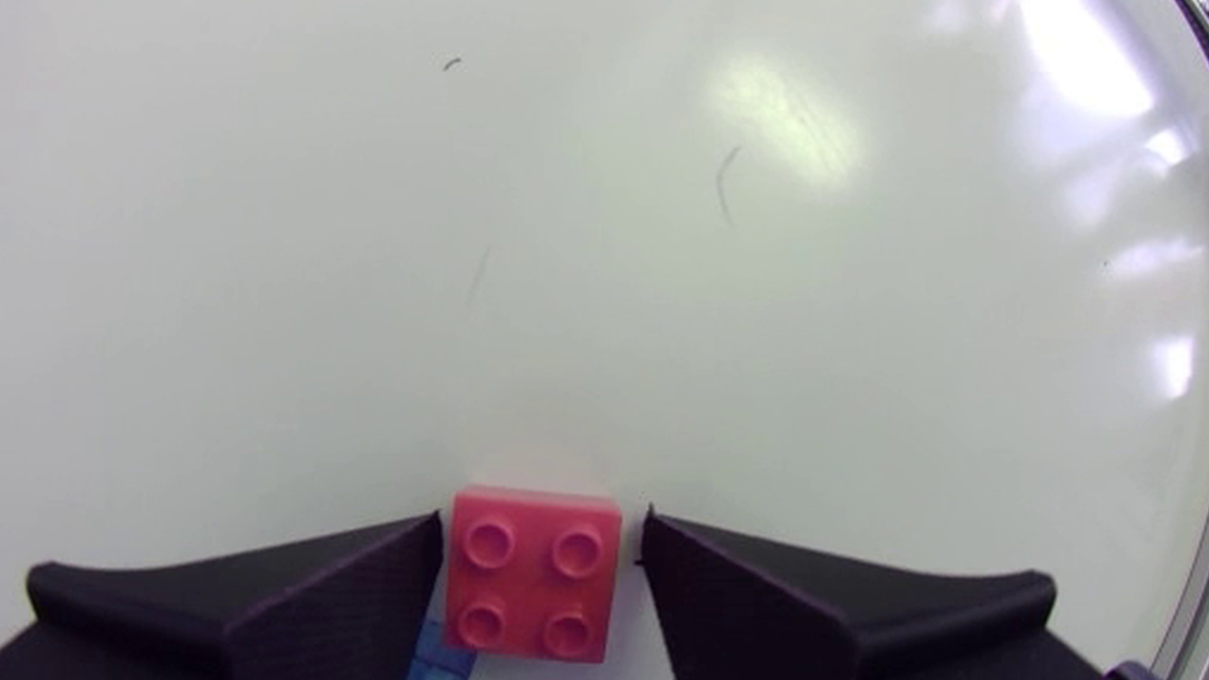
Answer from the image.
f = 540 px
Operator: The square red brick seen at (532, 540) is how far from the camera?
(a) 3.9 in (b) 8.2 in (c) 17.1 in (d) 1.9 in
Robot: a
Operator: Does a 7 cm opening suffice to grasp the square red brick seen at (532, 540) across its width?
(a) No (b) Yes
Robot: b
